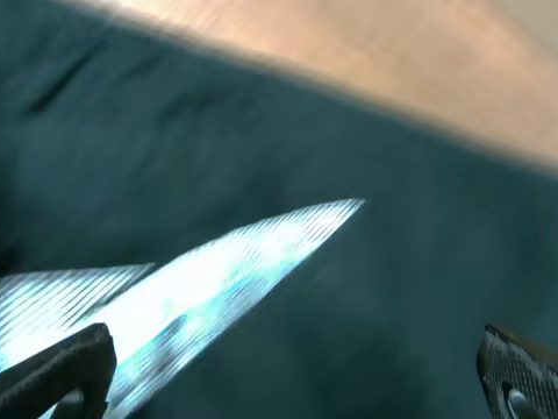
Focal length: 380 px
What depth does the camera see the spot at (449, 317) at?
The spot at (449, 317) sits about 207 millimeters away.
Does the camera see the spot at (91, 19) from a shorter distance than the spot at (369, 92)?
yes
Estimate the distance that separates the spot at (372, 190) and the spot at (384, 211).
About 14 millimeters apart.
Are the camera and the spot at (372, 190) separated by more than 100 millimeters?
yes
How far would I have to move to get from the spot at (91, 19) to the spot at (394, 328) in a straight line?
222 millimeters
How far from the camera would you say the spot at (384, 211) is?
The depth is 213 millimeters.
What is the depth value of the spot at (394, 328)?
196 millimeters from the camera.
